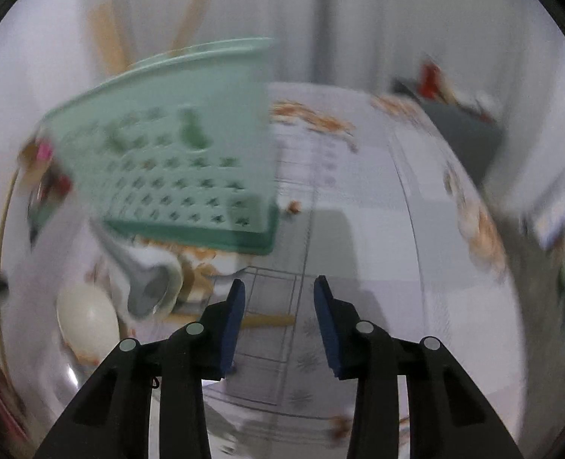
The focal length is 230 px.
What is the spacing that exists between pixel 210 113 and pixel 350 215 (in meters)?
0.147

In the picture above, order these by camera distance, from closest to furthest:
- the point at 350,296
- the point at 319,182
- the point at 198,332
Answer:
the point at 198,332 < the point at 350,296 < the point at 319,182

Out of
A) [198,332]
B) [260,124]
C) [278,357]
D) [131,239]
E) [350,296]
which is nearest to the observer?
[198,332]

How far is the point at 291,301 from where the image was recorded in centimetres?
15.0

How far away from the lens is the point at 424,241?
0.574ft

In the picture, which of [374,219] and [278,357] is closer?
[278,357]

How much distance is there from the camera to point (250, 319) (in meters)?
0.142

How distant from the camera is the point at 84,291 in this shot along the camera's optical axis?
0.410ft

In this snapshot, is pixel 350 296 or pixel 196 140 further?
pixel 350 296

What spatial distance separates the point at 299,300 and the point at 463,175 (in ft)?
0.904

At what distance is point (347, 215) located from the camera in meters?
0.197

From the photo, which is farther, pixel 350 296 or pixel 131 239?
pixel 131 239

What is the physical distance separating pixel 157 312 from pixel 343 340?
12.2cm

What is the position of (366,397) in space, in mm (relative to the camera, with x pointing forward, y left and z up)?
(46, -22, -44)

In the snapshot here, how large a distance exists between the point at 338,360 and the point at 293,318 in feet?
0.262

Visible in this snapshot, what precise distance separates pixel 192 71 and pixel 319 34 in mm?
964

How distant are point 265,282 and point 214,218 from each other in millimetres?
57

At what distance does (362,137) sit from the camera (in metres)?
0.287

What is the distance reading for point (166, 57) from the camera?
109mm

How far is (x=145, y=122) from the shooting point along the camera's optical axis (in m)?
0.089

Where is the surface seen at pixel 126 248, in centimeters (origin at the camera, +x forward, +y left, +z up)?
(17.4, 14.0, -1.7)

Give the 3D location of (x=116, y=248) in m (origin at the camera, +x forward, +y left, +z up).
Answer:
(0.175, 0.154, -0.018)

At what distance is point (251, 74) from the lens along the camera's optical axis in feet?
0.236
